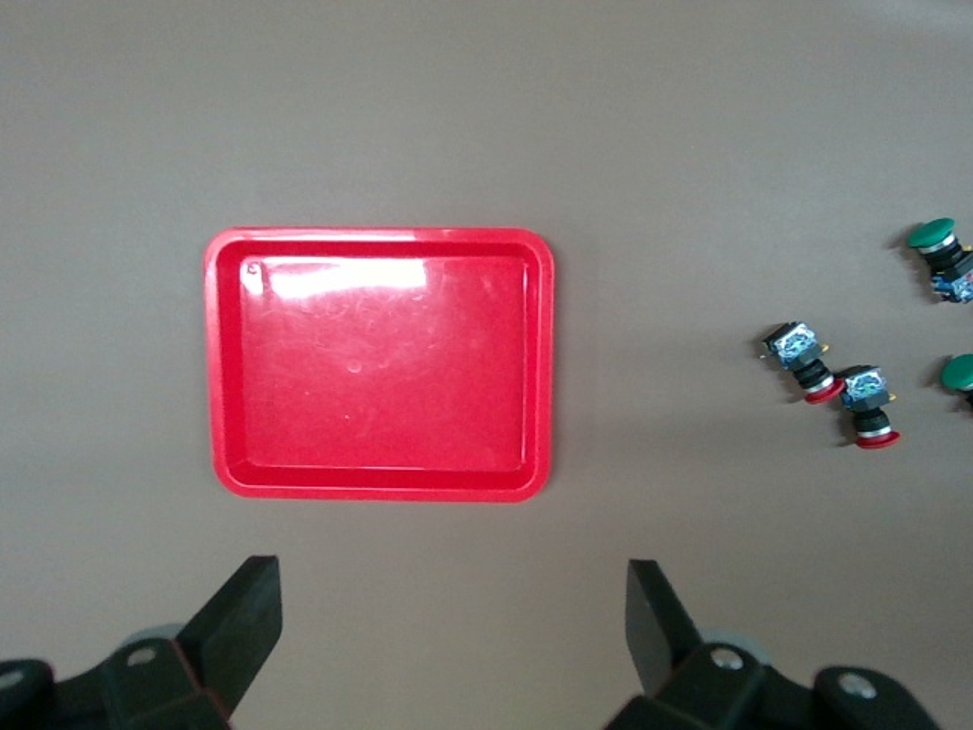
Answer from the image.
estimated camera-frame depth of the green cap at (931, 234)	0.549 m
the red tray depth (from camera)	0.592 m
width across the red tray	0.332 m
